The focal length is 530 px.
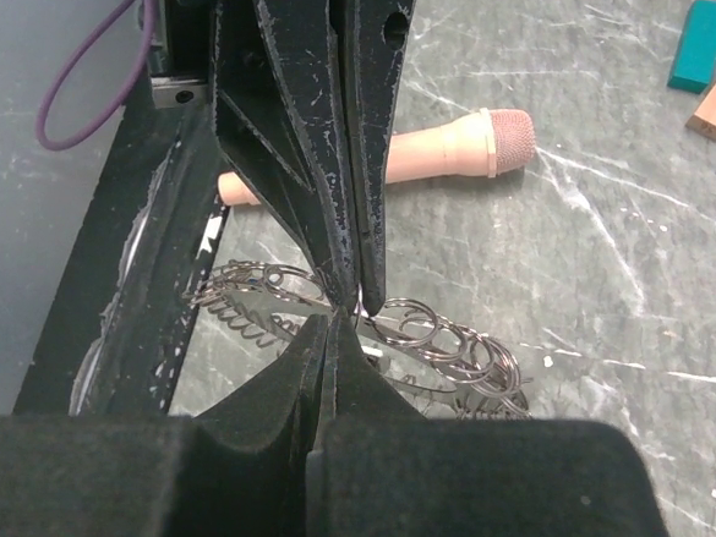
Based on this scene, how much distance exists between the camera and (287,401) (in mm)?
85

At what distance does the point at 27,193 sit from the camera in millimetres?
450

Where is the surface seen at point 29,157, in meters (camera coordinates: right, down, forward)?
(-0.291, -0.099, 0.461)

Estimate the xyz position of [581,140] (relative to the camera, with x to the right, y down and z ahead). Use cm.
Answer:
(17.1, -9.8, 40.5)

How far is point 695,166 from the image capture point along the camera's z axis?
388 millimetres

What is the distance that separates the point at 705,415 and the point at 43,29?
0.641m

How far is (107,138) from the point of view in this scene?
1.495 feet

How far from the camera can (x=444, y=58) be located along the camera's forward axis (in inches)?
17.38

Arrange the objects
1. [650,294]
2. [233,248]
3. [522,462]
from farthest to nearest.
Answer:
[233,248], [650,294], [522,462]

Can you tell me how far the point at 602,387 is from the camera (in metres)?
0.353

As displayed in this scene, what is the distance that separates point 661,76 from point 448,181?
18.6 cm

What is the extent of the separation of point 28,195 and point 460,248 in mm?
367

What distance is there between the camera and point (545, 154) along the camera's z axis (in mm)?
405

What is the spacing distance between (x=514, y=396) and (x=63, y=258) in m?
0.364

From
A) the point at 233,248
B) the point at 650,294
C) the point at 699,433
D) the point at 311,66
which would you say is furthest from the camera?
the point at 233,248

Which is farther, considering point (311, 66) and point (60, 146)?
point (60, 146)

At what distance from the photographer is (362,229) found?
0.151 metres

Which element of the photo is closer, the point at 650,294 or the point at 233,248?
the point at 650,294

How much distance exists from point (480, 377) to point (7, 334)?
1.195 feet

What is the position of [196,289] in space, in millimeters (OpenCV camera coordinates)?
(-125, 16, 409)

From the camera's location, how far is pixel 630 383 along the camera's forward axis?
0.352 meters

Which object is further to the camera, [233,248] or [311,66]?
[233,248]

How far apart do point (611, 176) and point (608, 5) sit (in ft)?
0.515
